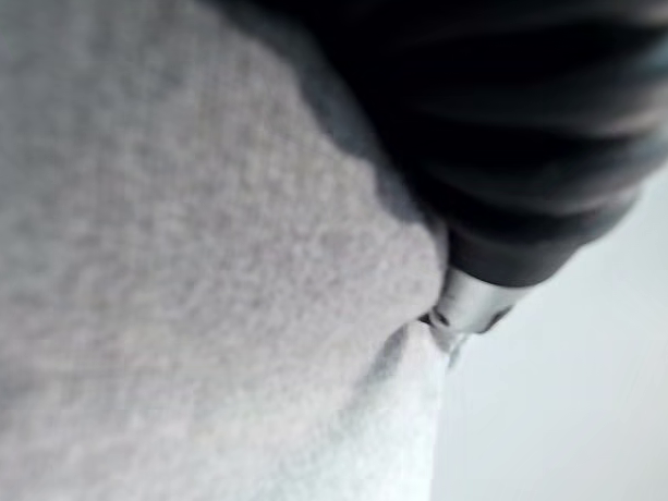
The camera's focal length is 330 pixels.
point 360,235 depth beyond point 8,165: 0.027m
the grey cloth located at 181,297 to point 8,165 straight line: 0.026m
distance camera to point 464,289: 0.076m
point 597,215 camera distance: 0.060m
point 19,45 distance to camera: 0.039m
